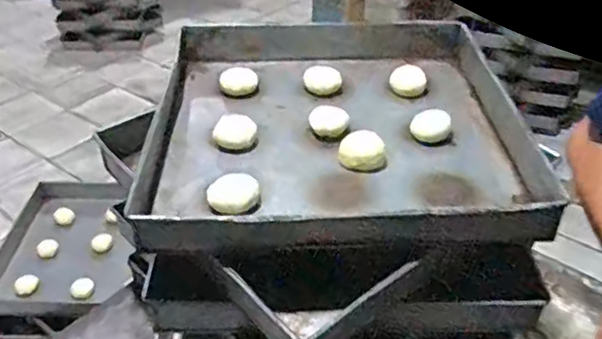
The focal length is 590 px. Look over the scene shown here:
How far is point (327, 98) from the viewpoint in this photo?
33.73 inches

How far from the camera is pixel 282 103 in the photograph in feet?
2.822

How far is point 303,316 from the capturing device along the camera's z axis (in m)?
0.634

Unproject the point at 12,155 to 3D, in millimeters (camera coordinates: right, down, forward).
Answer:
(-1192, -60, 2445)

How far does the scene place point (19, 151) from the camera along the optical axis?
2479mm

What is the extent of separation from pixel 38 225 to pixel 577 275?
1.283m

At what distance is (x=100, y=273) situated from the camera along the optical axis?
5.114 ft

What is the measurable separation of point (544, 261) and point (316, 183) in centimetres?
52.5

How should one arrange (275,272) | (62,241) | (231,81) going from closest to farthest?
(275,272), (231,81), (62,241)

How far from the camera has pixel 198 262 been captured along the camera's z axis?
705 mm

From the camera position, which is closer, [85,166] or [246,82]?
[246,82]

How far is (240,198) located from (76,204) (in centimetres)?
105.9

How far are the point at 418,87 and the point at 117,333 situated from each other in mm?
572

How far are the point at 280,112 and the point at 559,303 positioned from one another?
21.84 inches

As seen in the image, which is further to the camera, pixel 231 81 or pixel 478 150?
pixel 231 81

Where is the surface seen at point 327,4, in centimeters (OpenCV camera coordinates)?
(11.3, -69.0, 247.2)

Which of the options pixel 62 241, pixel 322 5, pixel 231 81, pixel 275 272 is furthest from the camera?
pixel 322 5

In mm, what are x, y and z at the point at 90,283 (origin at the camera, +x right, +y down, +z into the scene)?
(-530, 288, 1492)

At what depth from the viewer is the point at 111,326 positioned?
0.882 m

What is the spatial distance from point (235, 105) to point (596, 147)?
485mm

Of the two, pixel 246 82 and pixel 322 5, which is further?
pixel 322 5

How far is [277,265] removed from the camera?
640 mm

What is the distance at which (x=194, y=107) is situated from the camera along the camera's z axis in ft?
2.735
